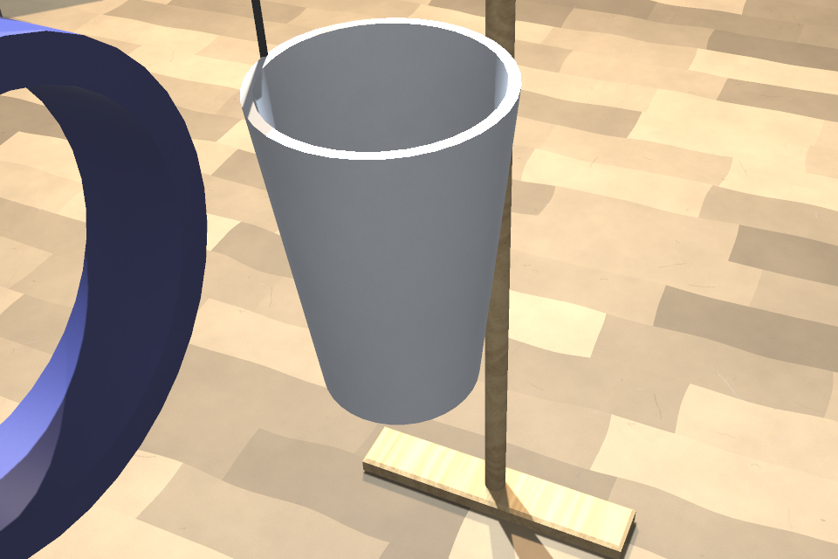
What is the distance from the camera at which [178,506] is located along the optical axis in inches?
23.75

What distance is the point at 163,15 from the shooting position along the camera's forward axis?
3.647 ft

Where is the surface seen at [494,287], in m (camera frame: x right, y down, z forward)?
(0.036, 0.004, 0.486)

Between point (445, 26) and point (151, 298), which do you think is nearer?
point (151, 298)

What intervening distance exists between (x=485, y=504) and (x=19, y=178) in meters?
0.531

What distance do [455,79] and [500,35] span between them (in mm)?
145

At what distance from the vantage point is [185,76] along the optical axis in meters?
1.004

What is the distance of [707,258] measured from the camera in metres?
0.757

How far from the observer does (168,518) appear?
0.597 metres

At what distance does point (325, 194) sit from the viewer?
225 mm

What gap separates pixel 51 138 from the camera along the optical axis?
3.038 ft

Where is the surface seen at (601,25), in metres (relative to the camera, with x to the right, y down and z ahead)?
(0.189, -0.263, 1.050)

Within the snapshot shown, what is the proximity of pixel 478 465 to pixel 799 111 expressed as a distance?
19.89 inches

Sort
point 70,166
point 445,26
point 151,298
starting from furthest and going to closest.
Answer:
point 70,166
point 445,26
point 151,298

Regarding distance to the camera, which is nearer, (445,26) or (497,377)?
(445,26)

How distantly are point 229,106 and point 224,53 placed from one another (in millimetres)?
107

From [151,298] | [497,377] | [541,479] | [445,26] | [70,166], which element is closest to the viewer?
[151,298]

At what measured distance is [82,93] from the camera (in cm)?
17.1

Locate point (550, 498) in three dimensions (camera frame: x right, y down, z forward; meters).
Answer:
(0.075, 0.126, 0.581)

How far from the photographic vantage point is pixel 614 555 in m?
0.559

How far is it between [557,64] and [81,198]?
0.464m

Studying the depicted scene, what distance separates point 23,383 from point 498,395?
34.6 centimetres
